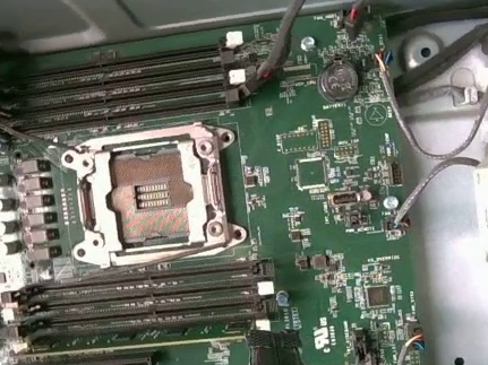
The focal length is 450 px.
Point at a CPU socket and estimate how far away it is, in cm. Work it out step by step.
Pixel: (151, 185)
Endpoints: (81, 204), (223, 187)
Size in pixels = √((223 - 81)² + (204 - 187)²) = 143 px
Real size ≈ 8.3 cm
Distance = focal length × real size / size in pixels = 450 × 8.3 / 143 = 26.1 cm
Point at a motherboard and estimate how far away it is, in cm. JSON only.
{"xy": [135, 209], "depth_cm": 25.8}
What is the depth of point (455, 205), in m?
0.263
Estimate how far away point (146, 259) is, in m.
0.260
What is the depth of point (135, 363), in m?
0.258
